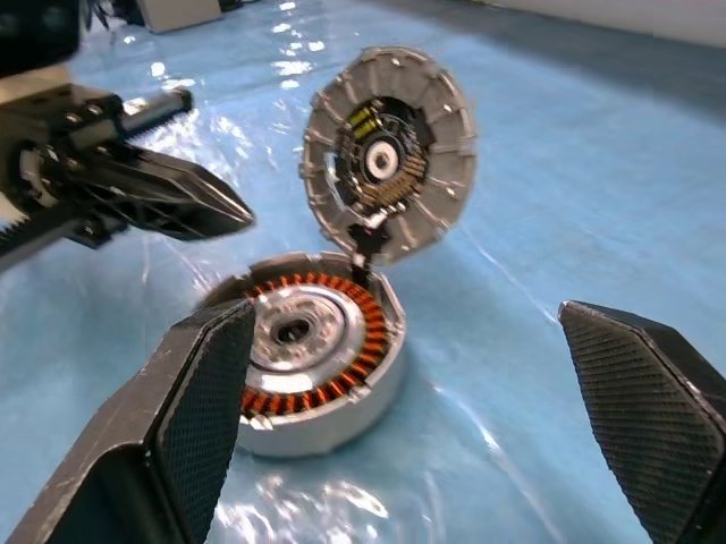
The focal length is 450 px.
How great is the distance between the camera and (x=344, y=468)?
0.172 meters

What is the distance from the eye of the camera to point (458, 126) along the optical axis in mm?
171

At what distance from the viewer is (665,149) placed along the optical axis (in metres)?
0.328

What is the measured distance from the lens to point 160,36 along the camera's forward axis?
80.2 cm

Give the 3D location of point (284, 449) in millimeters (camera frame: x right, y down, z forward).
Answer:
(-27, 64, 165)

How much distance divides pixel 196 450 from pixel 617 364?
0.073 m

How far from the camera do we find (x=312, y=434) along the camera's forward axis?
6.30 inches

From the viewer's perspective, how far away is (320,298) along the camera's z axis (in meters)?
0.200

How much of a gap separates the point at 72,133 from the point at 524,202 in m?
0.254

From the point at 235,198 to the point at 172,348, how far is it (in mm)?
107

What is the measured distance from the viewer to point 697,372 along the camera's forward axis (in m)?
0.067

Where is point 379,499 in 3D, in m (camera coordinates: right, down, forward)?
(0.008, 0.081, 0.162)

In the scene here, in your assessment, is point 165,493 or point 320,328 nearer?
point 165,493

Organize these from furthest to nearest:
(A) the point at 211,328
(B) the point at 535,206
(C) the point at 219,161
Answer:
(C) the point at 219,161
(B) the point at 535,206
(A) the point at 211,328

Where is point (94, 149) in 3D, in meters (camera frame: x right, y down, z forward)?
(-0.106, -0.051, 0.179)

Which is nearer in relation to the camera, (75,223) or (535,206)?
(75,223)

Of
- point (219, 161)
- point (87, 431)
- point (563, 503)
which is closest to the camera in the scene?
point (87, 431)

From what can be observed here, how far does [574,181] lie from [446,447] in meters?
0.220

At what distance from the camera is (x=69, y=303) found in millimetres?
261

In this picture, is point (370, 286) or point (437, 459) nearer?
point (437, 459)

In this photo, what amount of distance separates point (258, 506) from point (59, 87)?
0.187 meters

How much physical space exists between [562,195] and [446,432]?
0.193 m

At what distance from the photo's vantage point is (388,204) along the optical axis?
19.9cm
